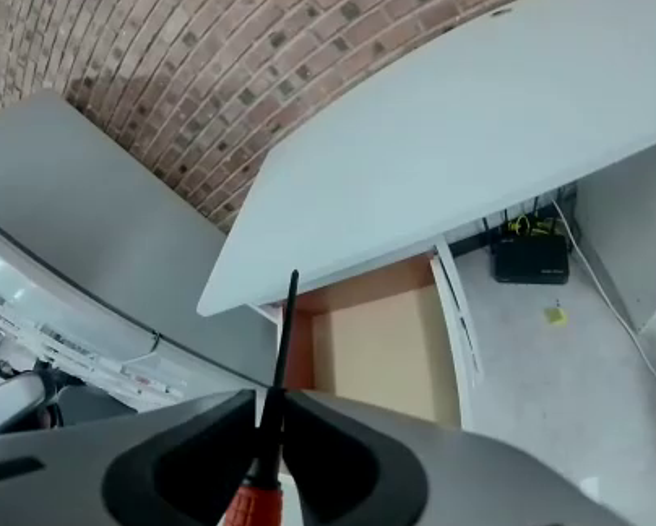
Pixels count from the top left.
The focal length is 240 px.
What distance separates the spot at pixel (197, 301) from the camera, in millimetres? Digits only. 706
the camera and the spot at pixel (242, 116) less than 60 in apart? yes
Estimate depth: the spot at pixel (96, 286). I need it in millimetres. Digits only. 439
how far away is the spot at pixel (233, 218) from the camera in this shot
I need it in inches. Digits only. 37.4
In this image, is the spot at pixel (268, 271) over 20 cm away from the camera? yes
